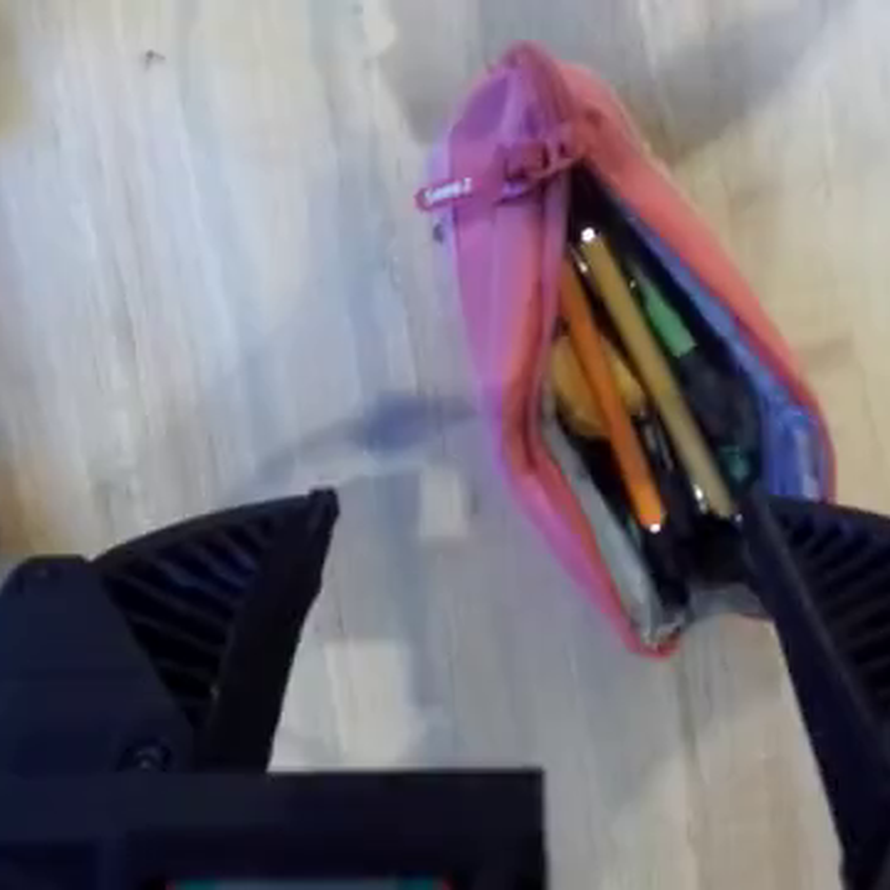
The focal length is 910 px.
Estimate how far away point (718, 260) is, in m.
0.28
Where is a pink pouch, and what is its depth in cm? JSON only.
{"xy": [540, 132], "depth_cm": 27.6}
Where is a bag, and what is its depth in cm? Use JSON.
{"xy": [552, 196], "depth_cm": 27.8}
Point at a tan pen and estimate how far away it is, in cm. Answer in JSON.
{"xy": [651, 367], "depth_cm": 33.0}
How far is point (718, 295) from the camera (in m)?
0.28
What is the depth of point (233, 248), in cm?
36.4
